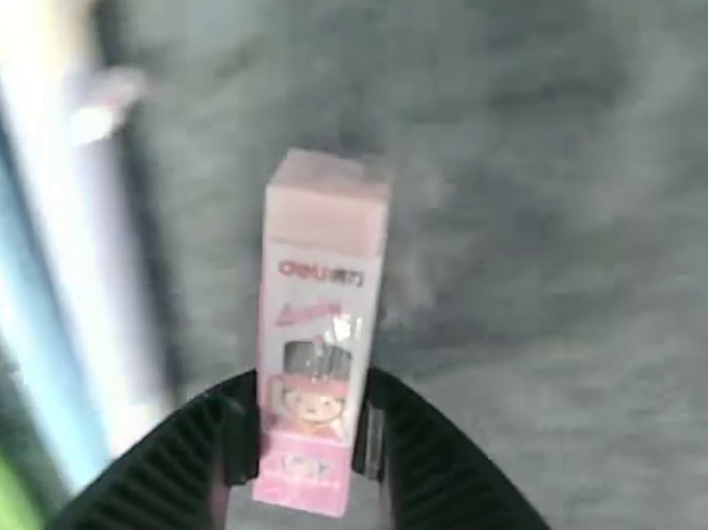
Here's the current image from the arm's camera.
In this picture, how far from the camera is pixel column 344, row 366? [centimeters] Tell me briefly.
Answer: Pixel column 344, row 366 sits 10.6 centimeters from the camera.
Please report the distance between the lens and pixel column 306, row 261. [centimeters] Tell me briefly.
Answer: From the lens, pixel column 306, row 261 is about 9.7 centimeters away.
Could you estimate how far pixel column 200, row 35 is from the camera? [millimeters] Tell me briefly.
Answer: In this image, the depth of pixel column 200, row 35 is roughly 96 millimeters.
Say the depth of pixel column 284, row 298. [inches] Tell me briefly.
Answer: The distance from the camera to pixel column 284, row 298 is 4.0 inches.
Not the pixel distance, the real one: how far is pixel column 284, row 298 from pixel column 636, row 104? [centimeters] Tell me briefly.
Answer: Measured in 3D, the distance from pixel column 284, row 298 to pixel column 636, row 104 is 5.6 centimeters.
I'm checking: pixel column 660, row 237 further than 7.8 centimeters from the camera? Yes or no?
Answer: Yes.
